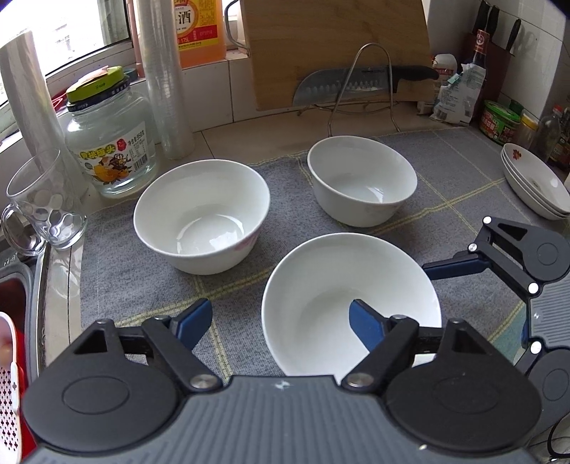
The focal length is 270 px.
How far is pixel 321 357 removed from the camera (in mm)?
170

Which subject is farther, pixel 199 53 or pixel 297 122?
pixel 297 122

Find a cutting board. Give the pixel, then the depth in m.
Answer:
(321,43), 0.282 m

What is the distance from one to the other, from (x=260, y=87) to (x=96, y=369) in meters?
0.322

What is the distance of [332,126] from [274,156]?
127 mm

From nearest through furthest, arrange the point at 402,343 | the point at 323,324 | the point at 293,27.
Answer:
the point at 402,343 → the point at 323,324 → the point at 293,27

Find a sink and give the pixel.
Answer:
[14, 282]

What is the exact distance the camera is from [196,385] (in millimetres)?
56

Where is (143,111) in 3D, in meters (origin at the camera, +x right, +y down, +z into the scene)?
(-0.159, -0.147, 0.251)

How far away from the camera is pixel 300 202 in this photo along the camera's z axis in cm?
26.9

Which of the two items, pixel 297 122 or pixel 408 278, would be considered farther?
pixel 297 122

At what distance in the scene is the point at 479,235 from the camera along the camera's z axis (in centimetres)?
16.9

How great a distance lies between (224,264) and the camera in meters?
0.190

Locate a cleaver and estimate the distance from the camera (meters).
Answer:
(342,86), 0.315 meters

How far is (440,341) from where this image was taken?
79 mm

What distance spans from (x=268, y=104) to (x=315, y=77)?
0.242 ft

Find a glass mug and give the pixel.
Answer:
(43, 203)

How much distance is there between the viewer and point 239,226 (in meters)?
0.236

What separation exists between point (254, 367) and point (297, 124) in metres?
0.350

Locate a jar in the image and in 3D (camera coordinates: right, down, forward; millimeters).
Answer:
(110, 143), at (-179, -100, 223)

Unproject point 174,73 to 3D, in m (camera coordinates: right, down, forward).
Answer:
(-0.126, -0.194, 0.250)

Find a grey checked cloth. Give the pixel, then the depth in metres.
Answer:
(463, 200), 0.289 metres

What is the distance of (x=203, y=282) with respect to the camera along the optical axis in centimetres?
20.8
